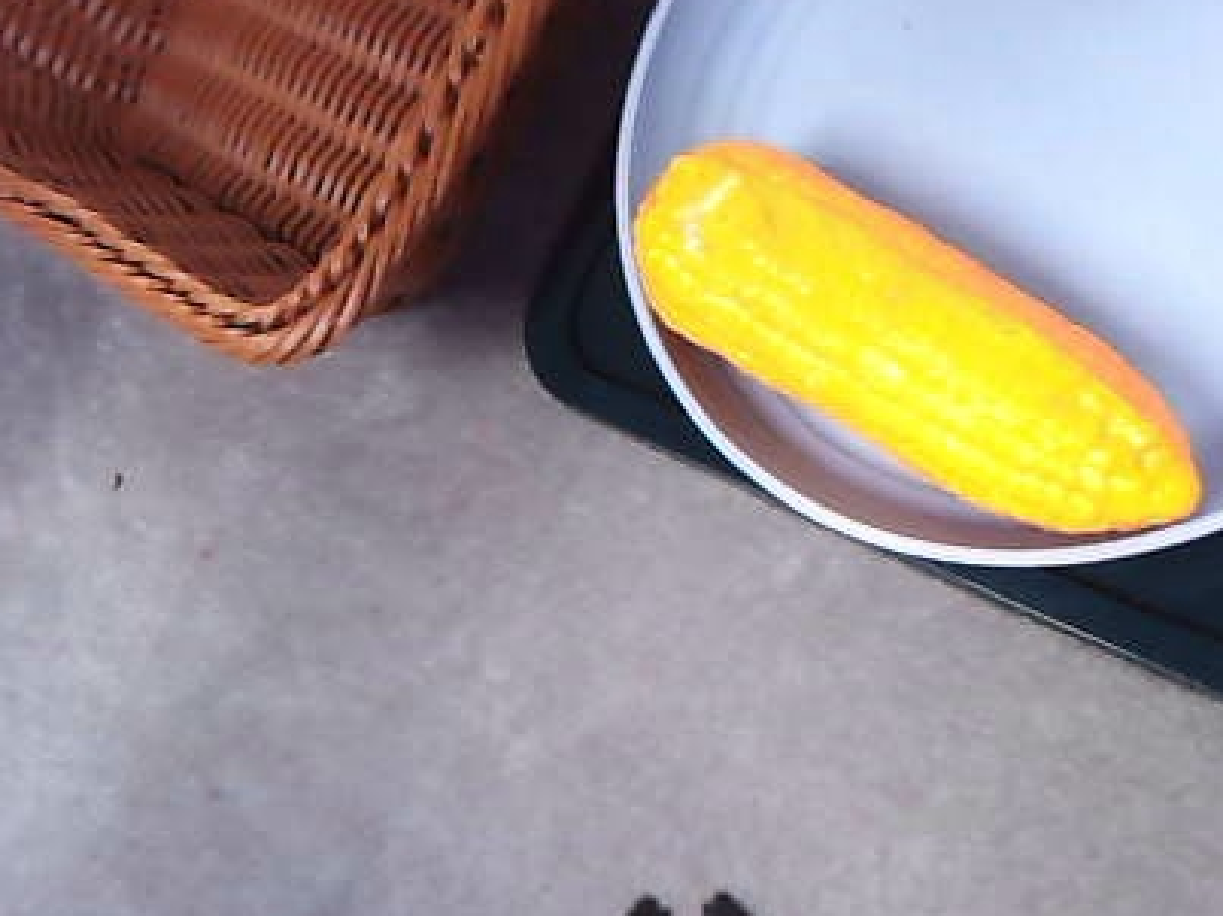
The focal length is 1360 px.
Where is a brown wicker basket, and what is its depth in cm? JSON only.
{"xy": [226, 89], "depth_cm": 41.1}
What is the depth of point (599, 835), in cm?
33.2
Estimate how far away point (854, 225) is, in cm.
29.1
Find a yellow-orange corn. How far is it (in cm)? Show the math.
Location: (793, 277)
Edges: (650, 191), (1191, 509)
Size in the image = sqrt((1191 - 650)^2 + (509 - 191)^2) = 628 px
True size: about 13.4 cm
Distance from the camera = focal length * true size / size in the image = 1360 * 13.4 / 628 = 29.0 cm
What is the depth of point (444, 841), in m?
0.348
